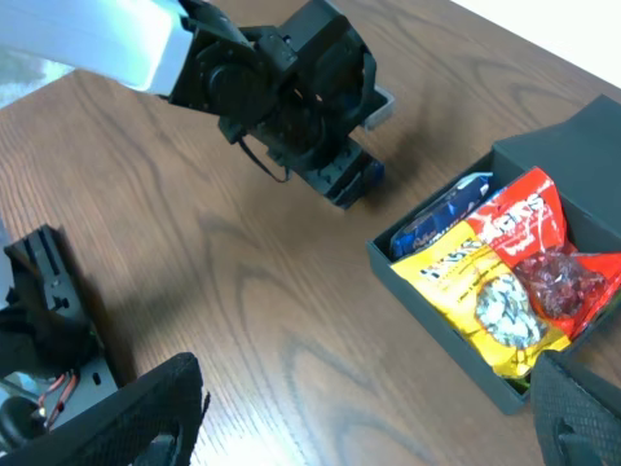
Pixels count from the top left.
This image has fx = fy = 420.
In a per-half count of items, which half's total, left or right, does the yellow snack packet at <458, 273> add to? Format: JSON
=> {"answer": "right"}
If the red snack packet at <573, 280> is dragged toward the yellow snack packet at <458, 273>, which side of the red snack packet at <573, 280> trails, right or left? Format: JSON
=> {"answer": "right"}
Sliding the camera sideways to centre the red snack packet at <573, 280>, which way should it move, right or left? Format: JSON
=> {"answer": "right"}
